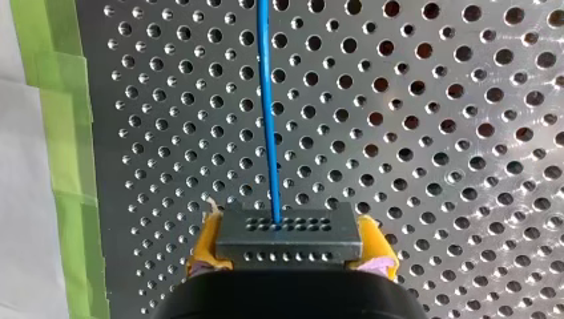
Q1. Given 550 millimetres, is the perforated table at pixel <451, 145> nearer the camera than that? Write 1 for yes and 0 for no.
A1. 1

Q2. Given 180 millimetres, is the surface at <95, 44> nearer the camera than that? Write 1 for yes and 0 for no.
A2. 0

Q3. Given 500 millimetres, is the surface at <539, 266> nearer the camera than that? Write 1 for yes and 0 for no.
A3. 1

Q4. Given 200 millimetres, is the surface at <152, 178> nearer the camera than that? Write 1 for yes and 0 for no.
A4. 0

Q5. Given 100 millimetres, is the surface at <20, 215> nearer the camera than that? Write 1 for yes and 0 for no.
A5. 0

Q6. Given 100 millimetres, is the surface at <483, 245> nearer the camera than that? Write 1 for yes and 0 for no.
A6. 0

